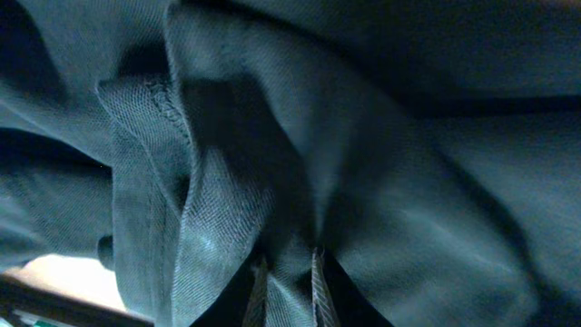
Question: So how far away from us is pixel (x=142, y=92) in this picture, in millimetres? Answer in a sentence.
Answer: The distance from the camera to pixel (x=142, y=92) is 97 millimetres.

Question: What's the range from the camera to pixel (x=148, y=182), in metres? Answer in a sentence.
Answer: The camera sees pixel (x=148, y=182) at a depth of 0.118 metres.

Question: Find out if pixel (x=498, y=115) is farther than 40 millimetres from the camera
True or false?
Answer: true

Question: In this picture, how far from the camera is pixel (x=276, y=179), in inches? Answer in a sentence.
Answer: The distance from the camera to pixel (x=276, y=179) is 3.8 inches.

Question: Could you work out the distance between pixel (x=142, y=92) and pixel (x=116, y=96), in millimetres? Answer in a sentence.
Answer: The distance of pixel (x=142, y=92) from pixel (x=116, y=96) is about 10 millimetres.

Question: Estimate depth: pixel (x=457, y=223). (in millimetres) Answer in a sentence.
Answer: Pixel (x=457, y=223) sits 95 millimetres from the camera.

